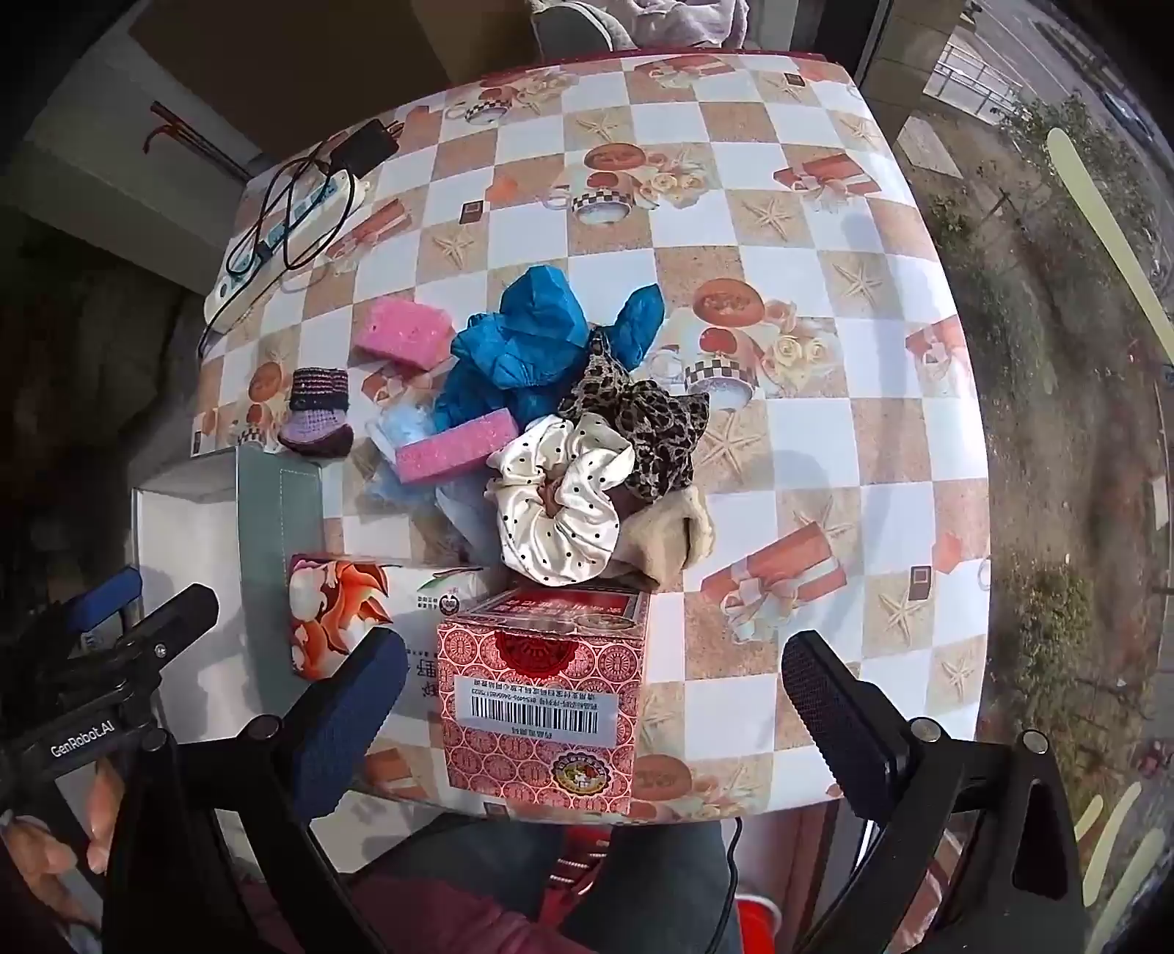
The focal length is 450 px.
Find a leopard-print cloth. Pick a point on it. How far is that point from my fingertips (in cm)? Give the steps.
Where the fingertips would meet: at (595, 625), depth: about 12.9 cm
Leopard-print cloth: at (662, 425), depth: about 24.2 cm
Ahead = object depth - fingertip depth = 24.2 - 12.9 = 11.3 cm
Right of the fingertips: about 3.7 cm
Down from the fingertips: about -7.7 cm
Straight-line distance = sqrt(ahead^2 + right^2 + down^2) = sqrt(11.3^2 + 3.7^2 + (-7.7)^2) = 14.2 cm
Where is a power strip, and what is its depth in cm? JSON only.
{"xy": [315, 213], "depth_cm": 32.4}
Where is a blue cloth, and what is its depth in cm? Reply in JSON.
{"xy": [523, 356], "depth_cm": 24.5}
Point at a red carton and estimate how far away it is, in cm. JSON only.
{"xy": [540, 671], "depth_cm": 15.4}
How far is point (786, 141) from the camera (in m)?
0.291
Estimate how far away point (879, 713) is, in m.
0.067
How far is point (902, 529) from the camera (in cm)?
27.3
